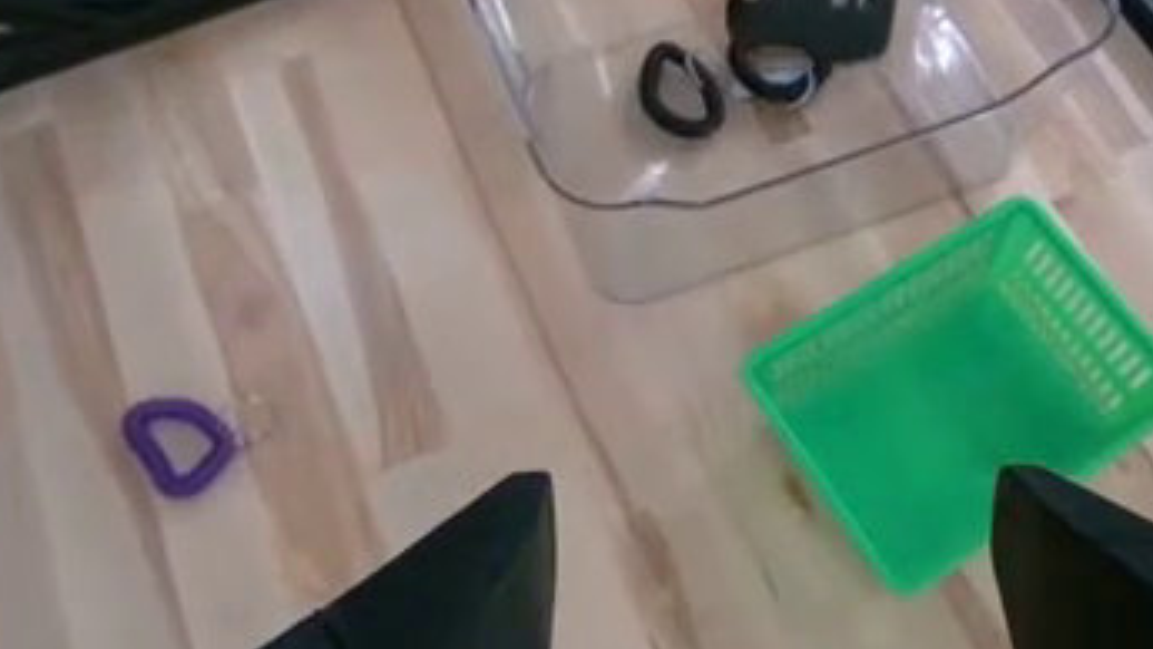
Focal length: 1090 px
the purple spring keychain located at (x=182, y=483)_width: 4.0 centimetres
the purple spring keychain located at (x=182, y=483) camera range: 47.7 centimetres
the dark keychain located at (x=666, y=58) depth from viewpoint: 56.5 centimetres
